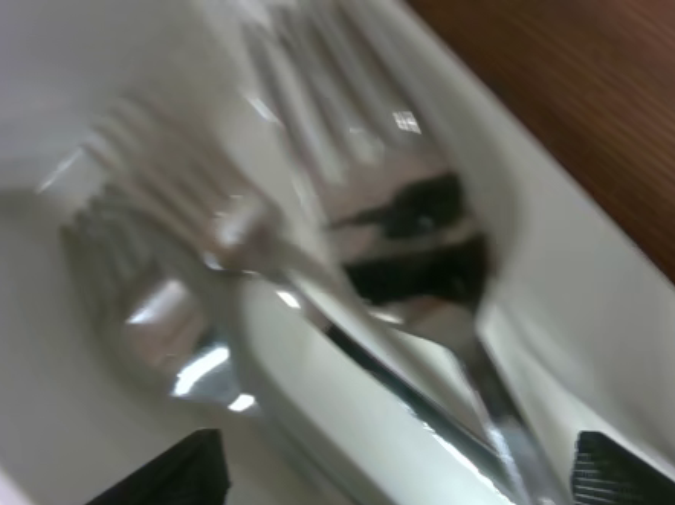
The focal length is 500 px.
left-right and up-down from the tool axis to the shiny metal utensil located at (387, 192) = 1 mm left, 47 mm up
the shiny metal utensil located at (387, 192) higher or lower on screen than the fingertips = higher
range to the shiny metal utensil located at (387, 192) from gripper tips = 50 mm
